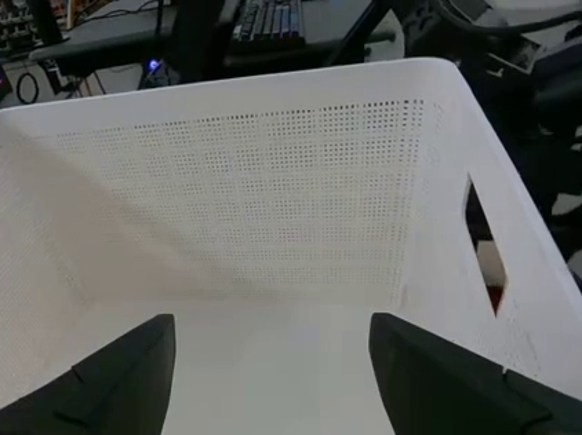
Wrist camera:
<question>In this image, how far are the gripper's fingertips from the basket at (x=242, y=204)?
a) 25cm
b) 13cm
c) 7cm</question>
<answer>a)</answer>
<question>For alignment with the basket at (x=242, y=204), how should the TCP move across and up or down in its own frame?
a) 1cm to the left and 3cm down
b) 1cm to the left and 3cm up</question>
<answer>a)</answer>
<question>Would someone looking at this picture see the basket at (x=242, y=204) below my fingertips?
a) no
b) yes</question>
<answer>a)</answer>
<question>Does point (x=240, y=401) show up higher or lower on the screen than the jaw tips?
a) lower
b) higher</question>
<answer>a)</answer>
